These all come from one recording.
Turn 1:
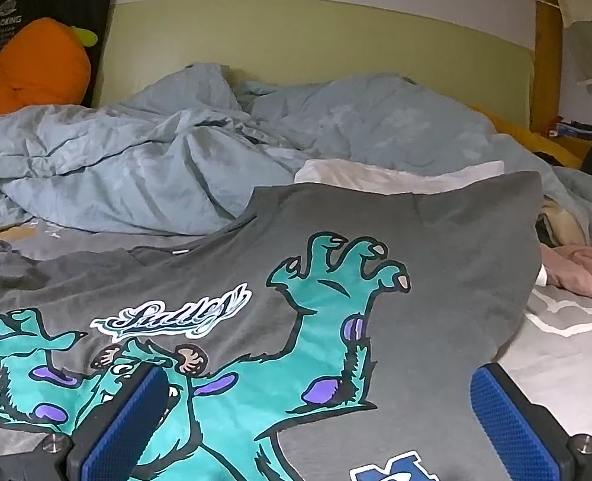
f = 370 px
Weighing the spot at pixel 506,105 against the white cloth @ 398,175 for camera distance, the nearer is the white cloth @ 398,175.
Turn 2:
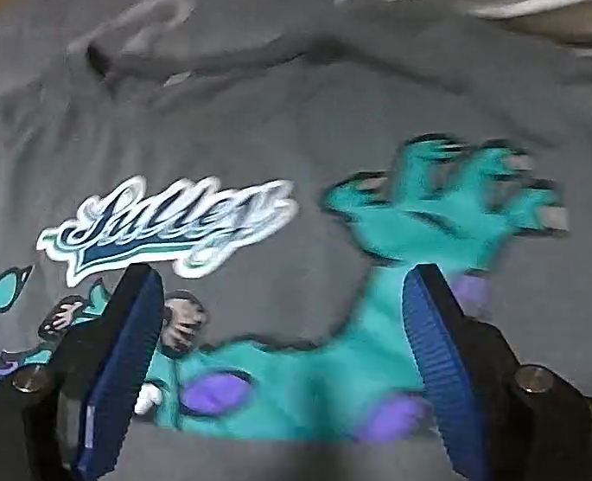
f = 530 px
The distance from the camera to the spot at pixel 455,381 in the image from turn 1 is 8 inches.
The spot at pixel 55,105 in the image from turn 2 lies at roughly 14 inches from the camera.
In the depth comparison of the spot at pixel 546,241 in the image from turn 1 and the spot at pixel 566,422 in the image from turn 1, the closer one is the spot at pixel 566,422 in the image from turn 1.
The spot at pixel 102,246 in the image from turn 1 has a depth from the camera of 18 inches.
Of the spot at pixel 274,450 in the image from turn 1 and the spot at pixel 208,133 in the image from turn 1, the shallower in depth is the spot at pixel 274,450 in the image from turn 1.
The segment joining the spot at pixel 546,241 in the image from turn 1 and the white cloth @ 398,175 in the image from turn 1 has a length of 10 inches.
